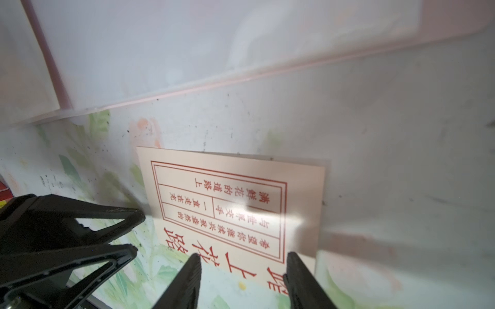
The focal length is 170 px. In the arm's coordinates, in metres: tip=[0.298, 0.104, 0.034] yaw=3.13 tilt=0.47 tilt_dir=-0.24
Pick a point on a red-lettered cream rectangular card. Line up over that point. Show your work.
Red-lettered cream rectangular card: pixel (236, 210)
Where the gripper would land: (261, 229)
Offset right in the image ≈ -0.019 m
Offset up in the image ≈ 0.008 m
Image right, in the arm's axes = (cos(yaw), sin(yaw)) = (cos(3.13), sin(3.13)) = (-1.000, 0.012)
Image up, in the arm's axes = (-sin(yaw), cos(yaw)) = (-0.012, -1.000)
Move = offset right * image right + offset up * image up = -0.019 * (-1.000, 0.012) + 0.008 * (-0.012, -1.000) = (0.019, -0.008) m
New position = tip + move = (0.298, 0.104) + (0.019, -0.008) = (0.317, 0.096) m
Length of the move = sqrt(0.019^2 + (-0.008)^2) = 0.021 m
Already lined up (within 0.02 m)? 0.021 >= 0.02, so no
